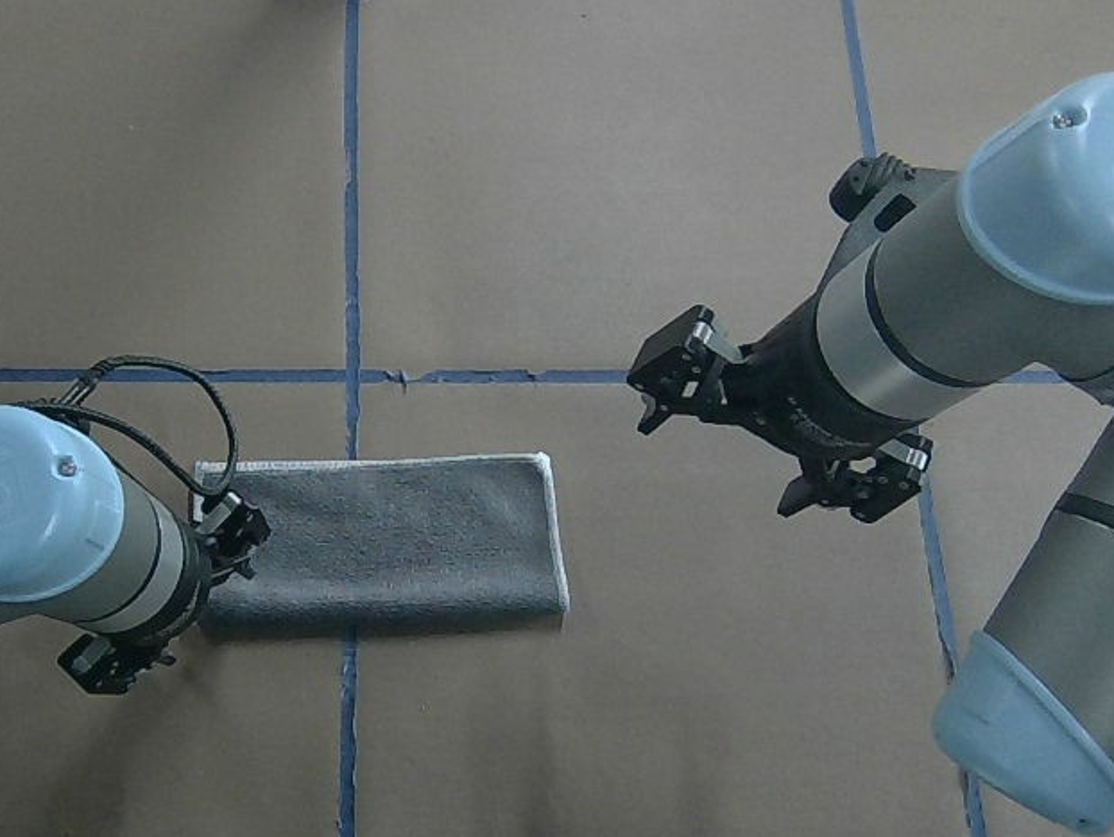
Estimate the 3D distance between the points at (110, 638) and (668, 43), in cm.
66.4
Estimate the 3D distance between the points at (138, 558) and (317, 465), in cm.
31.2
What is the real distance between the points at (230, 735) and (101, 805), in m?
0.091
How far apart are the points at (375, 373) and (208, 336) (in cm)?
12.4
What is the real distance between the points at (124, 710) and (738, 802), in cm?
39.8
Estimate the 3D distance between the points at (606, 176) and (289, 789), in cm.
52.1
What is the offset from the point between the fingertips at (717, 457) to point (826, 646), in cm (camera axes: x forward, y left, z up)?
11.9, -10.4, -11.8
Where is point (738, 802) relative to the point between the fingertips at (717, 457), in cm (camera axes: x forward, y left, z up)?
8.4, -3.6, -21.3
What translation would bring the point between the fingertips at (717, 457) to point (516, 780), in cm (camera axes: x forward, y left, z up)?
8.6, 10.4, -20.0
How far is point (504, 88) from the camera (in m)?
0.985
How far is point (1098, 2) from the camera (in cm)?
102.5
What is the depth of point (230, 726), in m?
0.810
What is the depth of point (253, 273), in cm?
93.0
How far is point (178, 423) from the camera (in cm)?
88.1
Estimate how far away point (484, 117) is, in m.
0.981
